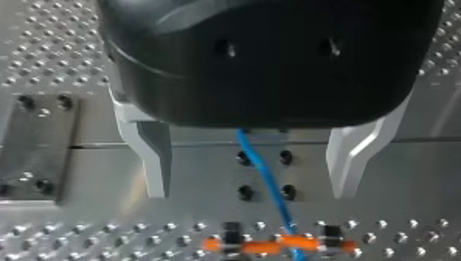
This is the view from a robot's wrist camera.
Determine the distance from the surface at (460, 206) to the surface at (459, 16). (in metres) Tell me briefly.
0.207 metres or so.
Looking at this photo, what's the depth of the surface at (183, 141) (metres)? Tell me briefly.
Close to 0.354 metres.
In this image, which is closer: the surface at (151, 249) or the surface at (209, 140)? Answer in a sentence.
It's the surface at (151, 249).
